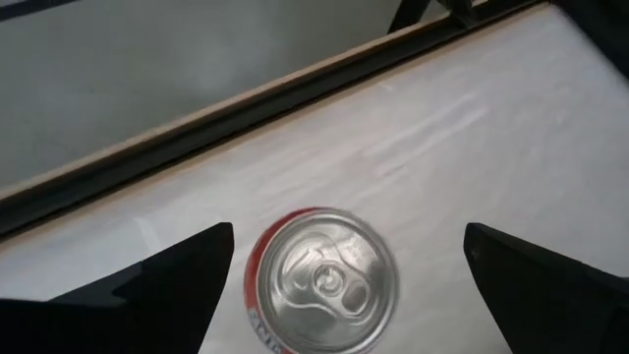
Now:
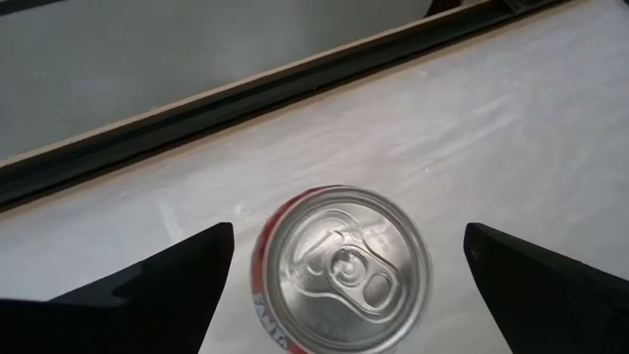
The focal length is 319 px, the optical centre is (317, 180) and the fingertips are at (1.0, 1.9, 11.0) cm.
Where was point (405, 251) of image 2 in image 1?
[376, 261]
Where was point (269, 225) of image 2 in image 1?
[258, 248]
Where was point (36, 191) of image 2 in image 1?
[31, 221]
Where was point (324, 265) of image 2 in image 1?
[308, 280]
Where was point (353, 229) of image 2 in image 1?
[331, 246]
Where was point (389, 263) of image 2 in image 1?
[363, 273]
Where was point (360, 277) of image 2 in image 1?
[339, 288]
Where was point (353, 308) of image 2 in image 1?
[335, 314]
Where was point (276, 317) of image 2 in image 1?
[270, 328]
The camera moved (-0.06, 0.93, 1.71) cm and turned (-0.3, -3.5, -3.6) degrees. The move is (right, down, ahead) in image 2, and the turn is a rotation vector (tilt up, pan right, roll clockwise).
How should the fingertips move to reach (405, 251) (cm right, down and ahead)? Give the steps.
Same point in image 1: (376, 261)
Lens distortion: small
With the camera's turn undone = (376, 261) rotated by (0.3, 3.5, 3.6) degrees = (391, 264)
Disparity in x = 391 - 405 = -14 px
Pixels from centre = 391 - 317 = 74 px
Depth = (focal length · move right - pixels from centre · move ahead) / disparity = (319 · (-0.06) - 74 · 1.71) / (-14) = (-19.14 - 126.54) / (-14) = -145.68 / (-14) = 10.4 cm
Right of the camera = (x - centre x) · depth / focal length = (405 - 317) · 10.4 / 319 = 2.9 cm
Down from the camera = (y - centre y) · depth / focal length = (251 - 180) · 10.4 / 319 = 2.3 cm
Offset = (right, down, depth) - fingertips = (2.9, 2.3, 10.4) - (1.0, 1.9, 11.0) = (1.9, 0.4, -0.6) cm
Between the fingers? yes
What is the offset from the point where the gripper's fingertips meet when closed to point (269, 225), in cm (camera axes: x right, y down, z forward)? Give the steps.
Same point in image 1: (258, 248)
Lens distortion: small
With the camera's turn undone = (258, 248) rotated by (0.3, 3.5, 3.6) degrees = (274, 242)
Disparity in y = 242 - 225 = 17 px
Pixels from centre = 242 - 180 = 62 px
Depth = (focal length · move down - pixels from centre · move ahead) / disparity = (319 · 0.93 - 62 · 1.71) / 17 = (296.67 - 106.02) / 17 = 190.65 / 17 = 11.2 cm
Right of the camera = (x - centre x) · depth / focal length = (269 - 317) · 11.2 / 319 = -1.7 cm
Down from the camera = (y - centre y) · depth / focal length = (225 - 180) · 11.2 / 319 = 1.6 cm
Offset = (right, down, depth) - fingertips = (-1.7, 1.6, 11.2) - (1.0, 1.9, 11.0) = (-2.7, -0.3, 0.2) cm
Between the fingers? maybe
